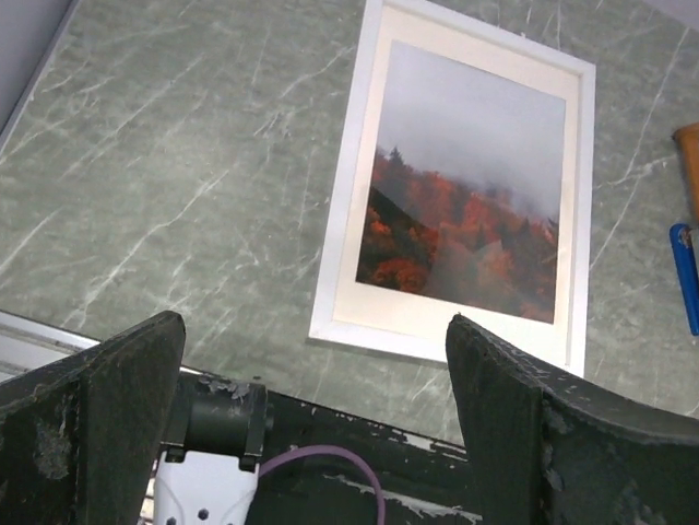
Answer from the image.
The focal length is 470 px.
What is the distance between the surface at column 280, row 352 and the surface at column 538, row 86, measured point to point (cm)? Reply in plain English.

Looks like 48.7 cm.

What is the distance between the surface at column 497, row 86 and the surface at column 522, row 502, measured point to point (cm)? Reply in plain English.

Looks like 61.5 cm.

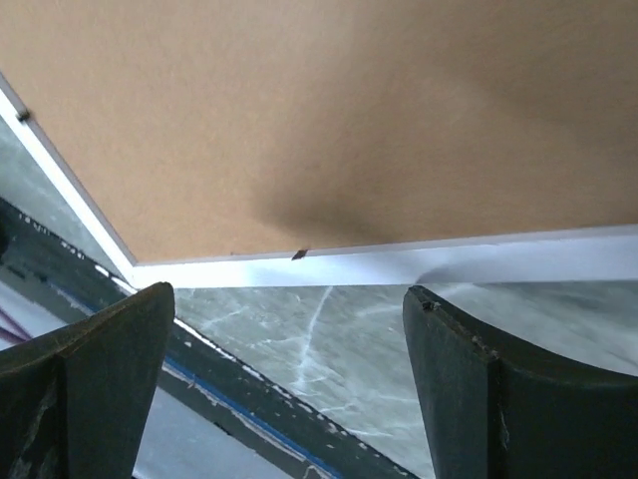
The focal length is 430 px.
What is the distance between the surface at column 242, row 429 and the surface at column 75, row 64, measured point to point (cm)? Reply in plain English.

Looks like 27.9 cm.

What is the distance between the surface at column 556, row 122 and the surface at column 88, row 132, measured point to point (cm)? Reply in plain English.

Looks like 19.0 cm.

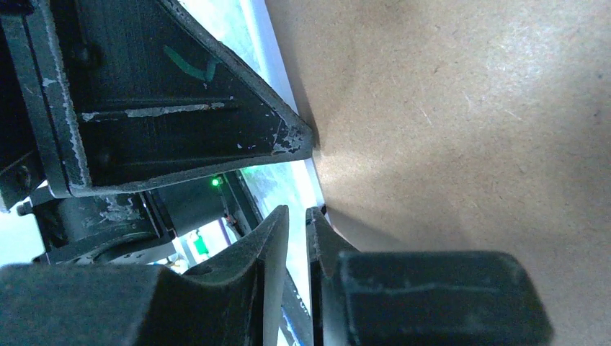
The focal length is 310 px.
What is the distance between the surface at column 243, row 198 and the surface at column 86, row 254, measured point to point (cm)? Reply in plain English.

Looks like 12.5 cm.

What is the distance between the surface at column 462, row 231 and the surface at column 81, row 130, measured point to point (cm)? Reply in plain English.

Looks like 11.2 cm.

